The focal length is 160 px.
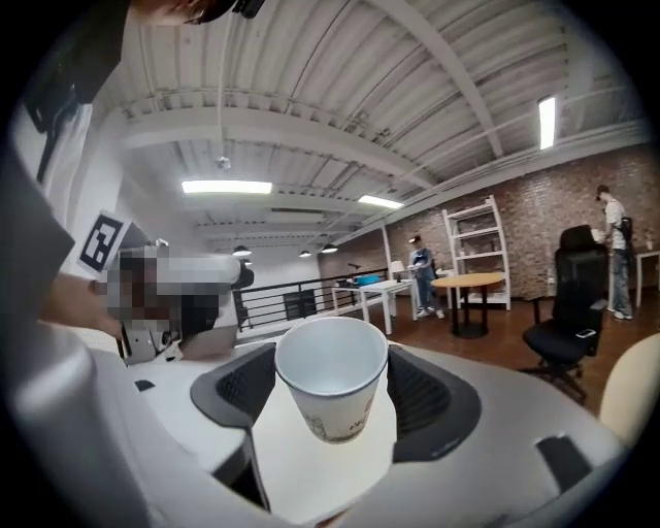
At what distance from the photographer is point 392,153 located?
217.8 cm

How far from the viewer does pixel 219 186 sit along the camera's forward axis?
62.83 inches

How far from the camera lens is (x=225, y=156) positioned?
1.71 m

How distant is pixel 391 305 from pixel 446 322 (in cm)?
114.2

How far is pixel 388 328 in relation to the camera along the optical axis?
7.369 feet

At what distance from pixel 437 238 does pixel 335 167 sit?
289.5 centimetres

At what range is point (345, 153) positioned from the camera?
1.78m

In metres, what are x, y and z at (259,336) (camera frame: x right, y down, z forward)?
(-1.513, 1.453, 2.916)

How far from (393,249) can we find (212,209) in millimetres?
5012

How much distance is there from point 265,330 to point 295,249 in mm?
3713

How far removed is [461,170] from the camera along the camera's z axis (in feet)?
8.38

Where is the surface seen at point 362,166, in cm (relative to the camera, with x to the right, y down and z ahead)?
(56.2, -185.4, 254.8)

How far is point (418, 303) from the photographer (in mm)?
3167

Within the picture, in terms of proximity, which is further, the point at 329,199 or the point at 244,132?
the point at 329,199

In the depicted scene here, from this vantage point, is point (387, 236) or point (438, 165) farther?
point (387, 236)

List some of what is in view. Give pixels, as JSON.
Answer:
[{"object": "cup", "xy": [328, 370]}]

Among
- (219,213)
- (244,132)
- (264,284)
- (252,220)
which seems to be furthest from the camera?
(264,284)

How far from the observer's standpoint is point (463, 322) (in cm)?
194.8
